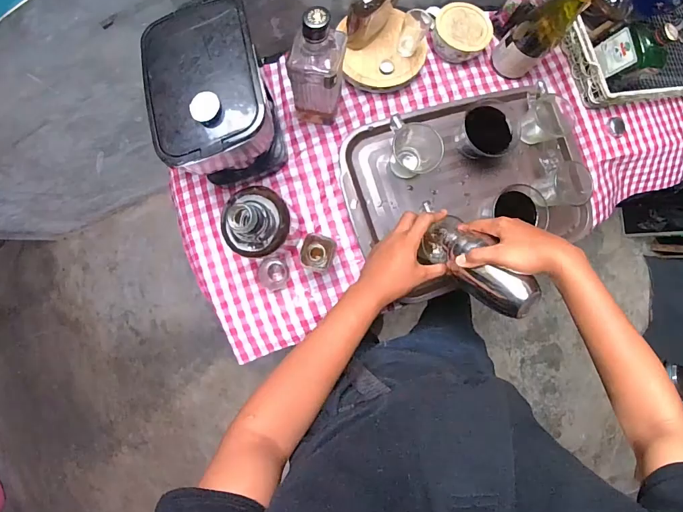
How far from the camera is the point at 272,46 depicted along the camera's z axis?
2.127 ft

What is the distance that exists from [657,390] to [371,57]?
1.988 ft

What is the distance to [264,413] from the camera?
393mm

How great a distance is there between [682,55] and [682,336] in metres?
1.109

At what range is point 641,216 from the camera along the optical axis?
119.9cm

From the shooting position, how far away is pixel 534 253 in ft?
1.405

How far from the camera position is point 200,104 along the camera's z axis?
1.315ft

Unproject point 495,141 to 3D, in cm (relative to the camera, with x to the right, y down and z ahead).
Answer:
(23.1, -17.9, 59.0)

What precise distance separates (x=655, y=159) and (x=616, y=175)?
10.8cm

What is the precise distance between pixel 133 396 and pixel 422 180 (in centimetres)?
134.1

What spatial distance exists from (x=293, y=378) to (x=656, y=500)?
0.364m

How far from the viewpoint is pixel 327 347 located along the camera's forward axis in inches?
18.28

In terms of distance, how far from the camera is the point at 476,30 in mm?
600

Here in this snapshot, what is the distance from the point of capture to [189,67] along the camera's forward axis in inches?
16.56

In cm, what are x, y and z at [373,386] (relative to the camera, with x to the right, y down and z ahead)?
(3.1, 13.5, 41.8)

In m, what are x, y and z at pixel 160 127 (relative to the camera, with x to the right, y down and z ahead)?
(-0.209, -0.140, 0.422)

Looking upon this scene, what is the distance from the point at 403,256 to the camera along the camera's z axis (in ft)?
1.737

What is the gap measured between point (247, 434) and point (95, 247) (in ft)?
4.239
